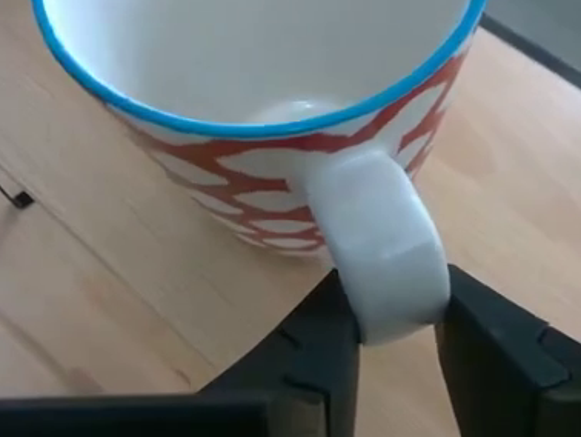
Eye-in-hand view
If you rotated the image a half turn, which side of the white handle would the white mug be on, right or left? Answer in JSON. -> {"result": "right"}
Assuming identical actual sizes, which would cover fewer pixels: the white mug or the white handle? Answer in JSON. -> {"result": "the white mug"}
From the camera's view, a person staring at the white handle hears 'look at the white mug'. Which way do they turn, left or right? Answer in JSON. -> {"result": "left"}
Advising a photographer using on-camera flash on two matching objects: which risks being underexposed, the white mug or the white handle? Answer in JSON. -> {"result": "the white mug"}
